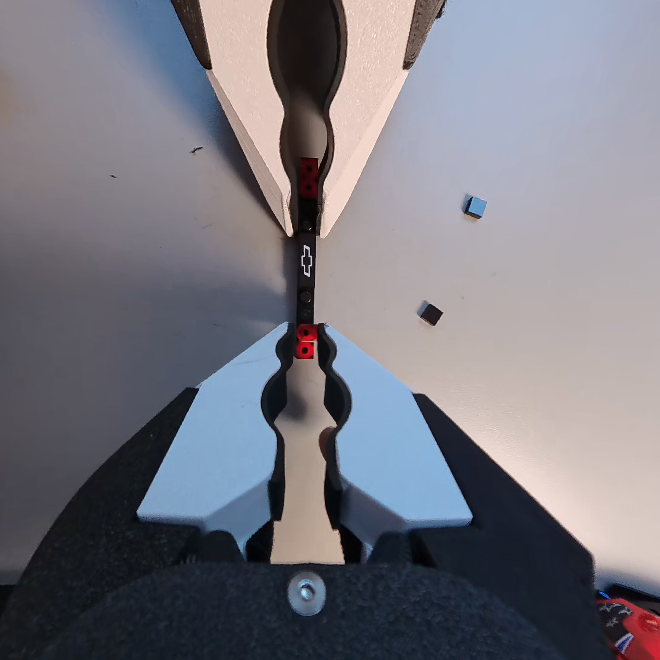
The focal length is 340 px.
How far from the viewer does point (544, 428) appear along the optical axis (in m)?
0.18

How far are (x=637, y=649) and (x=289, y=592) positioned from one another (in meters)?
0.21

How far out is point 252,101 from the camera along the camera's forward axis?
0.384 feet

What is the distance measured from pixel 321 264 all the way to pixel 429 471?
0.373ft

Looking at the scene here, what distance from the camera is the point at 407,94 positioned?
17.2 centimetres

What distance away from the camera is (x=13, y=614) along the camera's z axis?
44 mm

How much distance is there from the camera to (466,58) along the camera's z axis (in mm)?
177

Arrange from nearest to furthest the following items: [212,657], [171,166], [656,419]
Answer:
1. [212,657]
2. [171,166]
3. [656,419]

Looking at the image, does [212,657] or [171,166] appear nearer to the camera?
[212,657]

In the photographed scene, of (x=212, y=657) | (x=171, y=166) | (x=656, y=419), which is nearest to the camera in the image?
(x=212, y=657)

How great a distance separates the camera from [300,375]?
0.528ft

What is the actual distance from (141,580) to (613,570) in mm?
254

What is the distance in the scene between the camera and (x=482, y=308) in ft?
0.58

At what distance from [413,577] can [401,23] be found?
13.9cm

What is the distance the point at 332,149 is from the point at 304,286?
0.179 ft

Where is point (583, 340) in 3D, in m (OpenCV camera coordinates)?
(0.132, 0.007, 0.187)

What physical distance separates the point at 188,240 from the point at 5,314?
85 mm

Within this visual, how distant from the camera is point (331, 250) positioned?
16.5 centimetres

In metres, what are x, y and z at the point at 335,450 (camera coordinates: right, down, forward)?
(0.001, 0.028, 0.075)

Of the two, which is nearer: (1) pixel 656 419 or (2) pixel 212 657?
(2) pixel 212 657

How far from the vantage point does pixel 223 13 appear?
0.339 ft

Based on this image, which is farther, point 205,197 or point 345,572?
point 205,197

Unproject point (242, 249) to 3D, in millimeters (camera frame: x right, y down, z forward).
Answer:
(-41, -37, 157)
